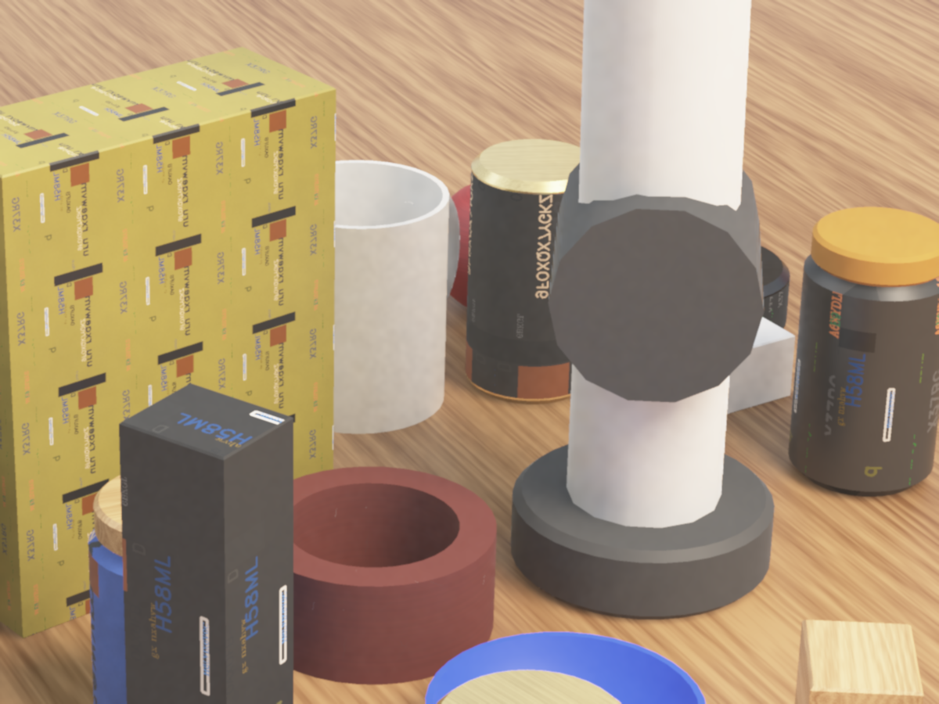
Query: From the viewpoint of this shot, is the jar at 868,353 under 0.6 m away?
Result: No.
Query: I'm wondering how far the jar at 868,353 is from the box at 153,287. [m]
Result: Roughly 0.34 m.
Query: If you measured from the camera, would the can at 516,271 or the spot at pixel 692,152 be closer?
Result: The spot at pixel 692,152.
Query: What is the depth value of the box at 153,287? [m]
Result: Roughly 1.24 m.
Query: Guess how far the spot at pixel 591,526 is from the lens. [m]
Result: Roughly 1.29 m.
Query: For this image, determine the depth of the spot at pixel 601,568. [m]
Result: Roughly 1.28 m.
Query: As seen in the photo, which lies farther from the camera: the spot at pixel 358,415 or the spot at pixel 161,167?
Result: The spot at pixel 358,415.
Query: Less than 0.8 m from the camera: is that where the spot at pixel 858,539 is?
Result: No.
